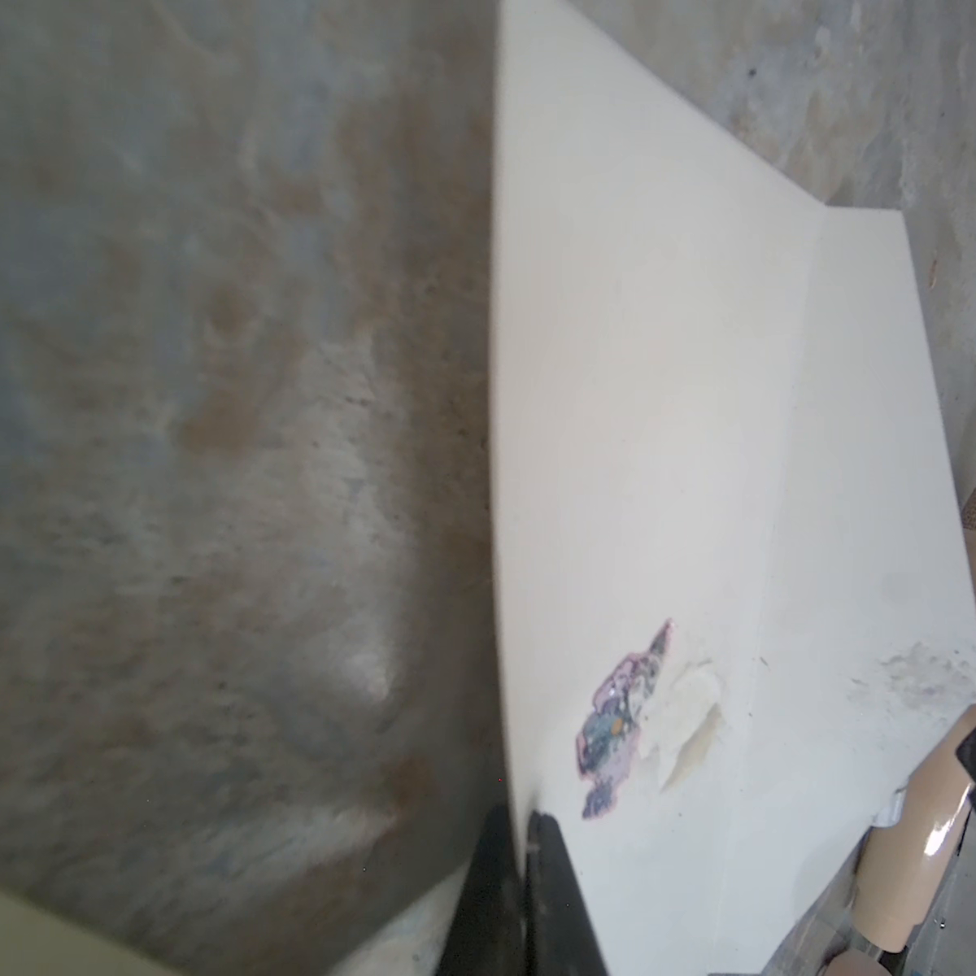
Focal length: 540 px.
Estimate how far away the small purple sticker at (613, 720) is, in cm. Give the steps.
True size ≈ 3.3 cm
Endpoints: (584, 817), (634, 654)
Size in pixels = √((634 − 584)² + (817 − 654)²) = 170 px
Depth = focal length × true size / size in pixels = 540 × 3.3 / 170 = 10.5 cm
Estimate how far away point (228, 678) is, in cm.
6.5
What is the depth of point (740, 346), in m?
0.113
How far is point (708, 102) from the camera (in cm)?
9.5
